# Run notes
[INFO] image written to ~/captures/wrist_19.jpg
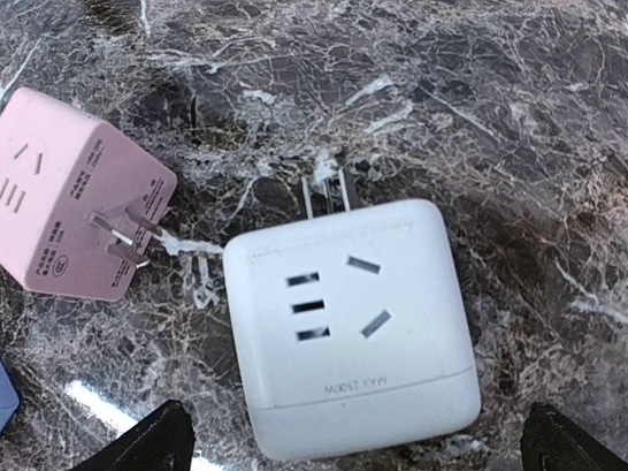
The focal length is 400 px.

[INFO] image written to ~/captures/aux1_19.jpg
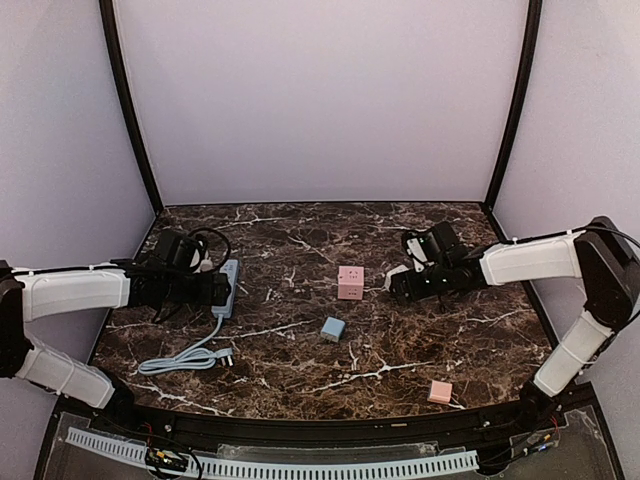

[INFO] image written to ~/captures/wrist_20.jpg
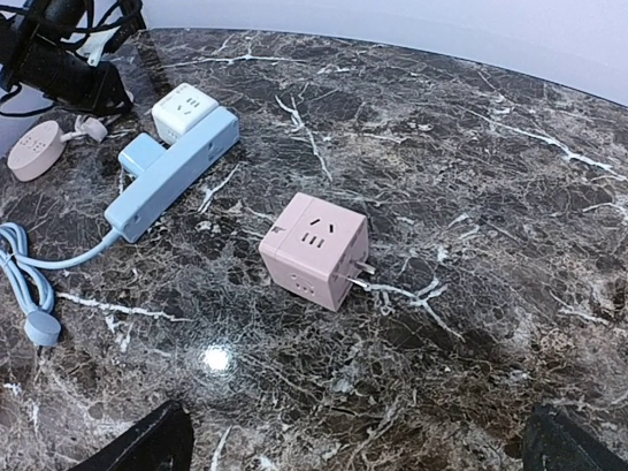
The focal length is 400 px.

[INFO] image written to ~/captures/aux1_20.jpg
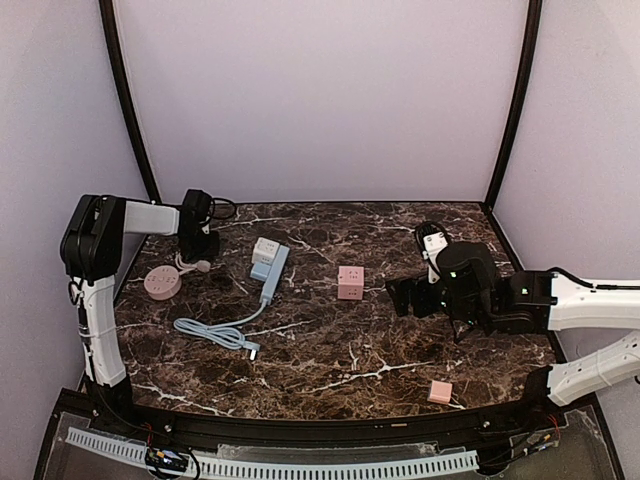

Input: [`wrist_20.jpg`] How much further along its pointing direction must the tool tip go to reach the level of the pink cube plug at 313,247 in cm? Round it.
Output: 18 cm
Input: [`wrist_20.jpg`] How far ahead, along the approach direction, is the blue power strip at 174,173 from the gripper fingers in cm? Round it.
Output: 28 cm
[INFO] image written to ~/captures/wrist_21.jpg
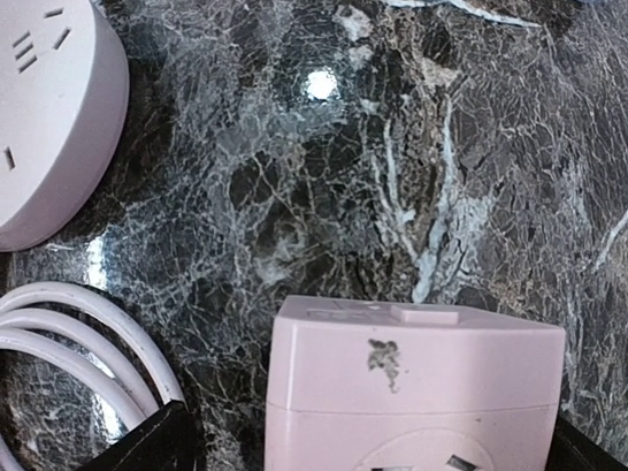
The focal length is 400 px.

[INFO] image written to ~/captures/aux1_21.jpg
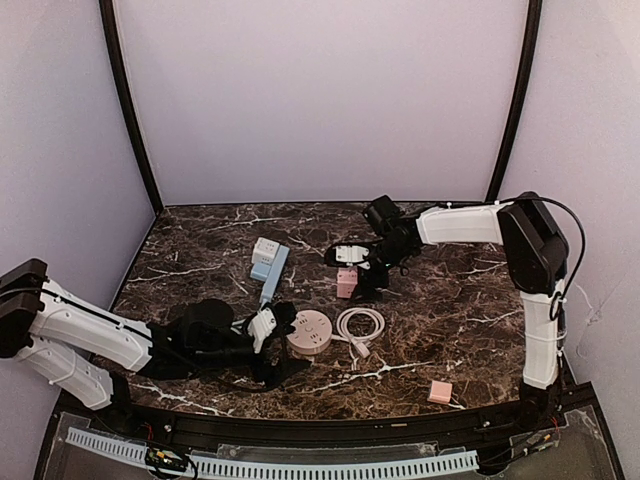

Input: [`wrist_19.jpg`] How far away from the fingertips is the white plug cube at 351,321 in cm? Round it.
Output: 3 cm
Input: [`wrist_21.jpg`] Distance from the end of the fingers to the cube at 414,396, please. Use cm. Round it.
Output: 4 cm
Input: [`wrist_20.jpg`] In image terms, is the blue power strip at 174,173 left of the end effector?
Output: yes
